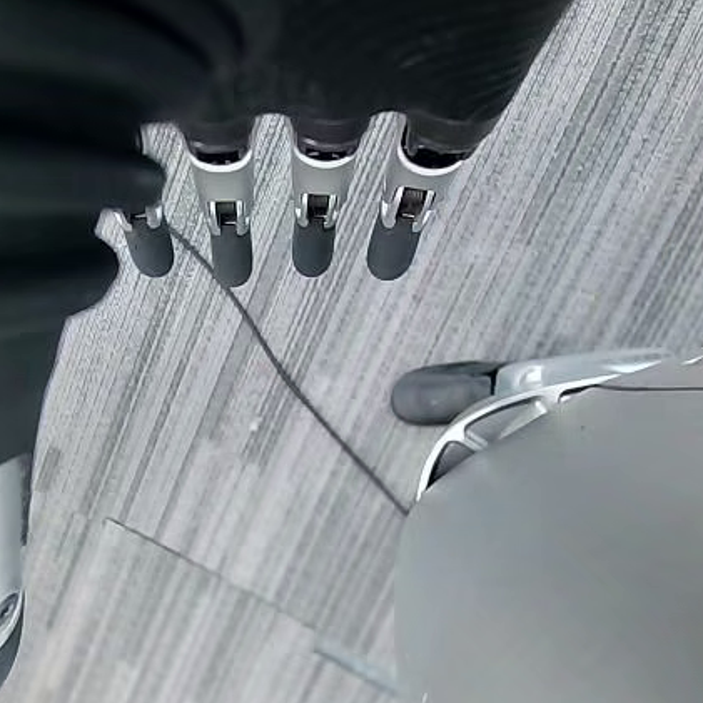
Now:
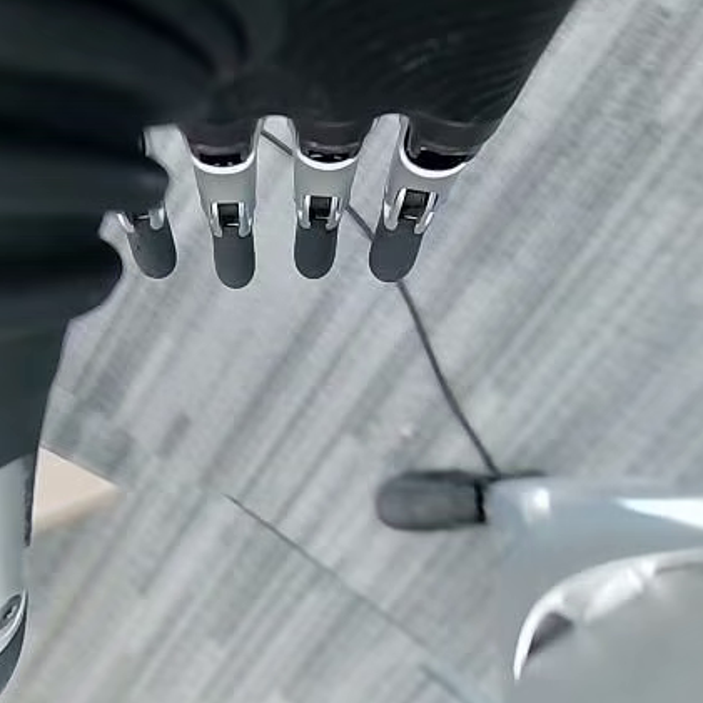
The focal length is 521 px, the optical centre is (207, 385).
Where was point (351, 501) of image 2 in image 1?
[220, 502]
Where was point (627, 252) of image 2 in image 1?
hidden
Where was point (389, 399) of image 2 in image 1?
[233, 399]
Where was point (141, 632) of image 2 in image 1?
[57, 666]
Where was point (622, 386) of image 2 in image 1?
[430, 348]
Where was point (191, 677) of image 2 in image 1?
[110, 701]
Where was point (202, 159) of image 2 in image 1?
on the gripper
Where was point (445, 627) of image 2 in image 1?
[326, 606]
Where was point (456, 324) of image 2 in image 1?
[276, 318]
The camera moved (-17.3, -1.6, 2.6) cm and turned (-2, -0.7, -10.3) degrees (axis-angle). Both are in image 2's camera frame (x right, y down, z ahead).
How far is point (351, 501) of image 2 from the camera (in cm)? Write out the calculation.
Same point in image 1: (220, 502)
Lens distortion: small
Corrected for the turn = (220, 502) rotated by (2, 0.7, 10.3) degrees = (207, 484)
Shift in x = 207 − 351 = -144 px
Pixels from centre = 207 − 207 = 0 px
Depth = (focal length × move right − pixels from centre × move ahead) / shift = (521 × (-17.3) − 0 × 2.6) / (-144) = (-9013.3 − 0) / (-144) = -9013.3 / (-144) = 62.6 cm
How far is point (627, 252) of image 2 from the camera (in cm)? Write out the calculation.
Same point in image 1: hidden, so can't triangulate
Depth ≈ 52.7 cm
